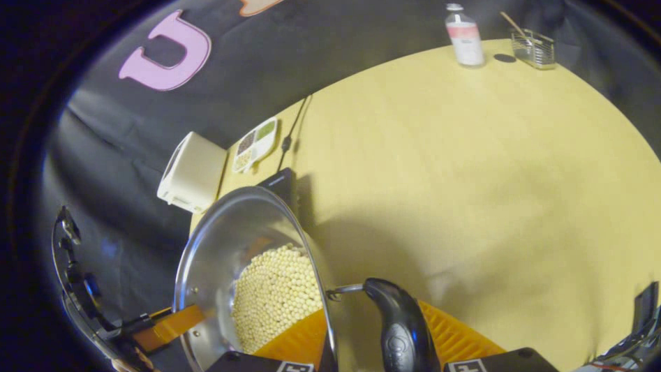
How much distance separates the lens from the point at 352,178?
357 millimetres

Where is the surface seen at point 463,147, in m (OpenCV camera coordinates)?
(0.184, -0.069, 0.273)

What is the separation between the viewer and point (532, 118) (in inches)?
8.95

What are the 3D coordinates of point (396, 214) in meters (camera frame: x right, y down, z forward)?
(0.087, 0.042, 0.281)

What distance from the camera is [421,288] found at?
8.38 inches

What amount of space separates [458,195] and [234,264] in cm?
30.5

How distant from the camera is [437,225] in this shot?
0.242 meters

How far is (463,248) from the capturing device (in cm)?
21.0

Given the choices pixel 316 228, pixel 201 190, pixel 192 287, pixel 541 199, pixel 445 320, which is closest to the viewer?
pixel 445 320

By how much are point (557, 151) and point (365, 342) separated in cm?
38.9

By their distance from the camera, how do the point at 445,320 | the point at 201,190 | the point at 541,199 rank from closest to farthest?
the point at 445,320 < the point at 541,199 < the point at 201,190

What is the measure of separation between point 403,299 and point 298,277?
133mm

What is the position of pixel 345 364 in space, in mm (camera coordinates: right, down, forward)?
(2, 104, 82)

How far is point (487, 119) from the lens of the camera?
0.893 feet

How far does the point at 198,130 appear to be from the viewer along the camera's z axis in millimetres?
621

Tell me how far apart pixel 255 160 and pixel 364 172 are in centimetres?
31.1

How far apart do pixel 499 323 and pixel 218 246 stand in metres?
0.352

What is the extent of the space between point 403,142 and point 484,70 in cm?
27.8

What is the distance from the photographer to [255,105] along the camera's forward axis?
59.3 cm

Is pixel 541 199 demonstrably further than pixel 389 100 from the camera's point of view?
No

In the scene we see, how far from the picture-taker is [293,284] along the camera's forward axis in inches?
7.90

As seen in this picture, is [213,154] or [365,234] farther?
[213,154]

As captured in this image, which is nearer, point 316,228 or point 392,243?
point 392,243
